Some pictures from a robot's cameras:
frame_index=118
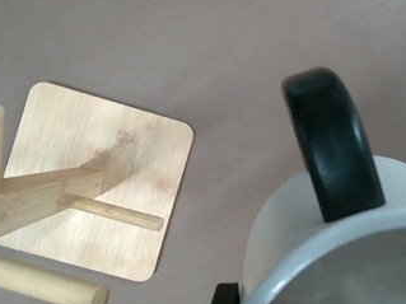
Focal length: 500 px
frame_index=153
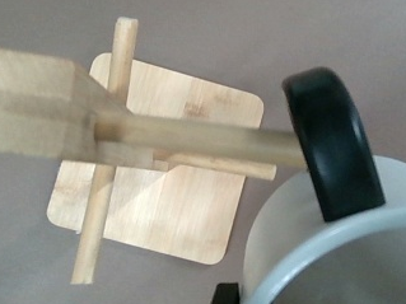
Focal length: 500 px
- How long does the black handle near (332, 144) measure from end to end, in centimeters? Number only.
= 3.9
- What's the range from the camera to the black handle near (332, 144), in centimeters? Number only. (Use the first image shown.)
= 11.9
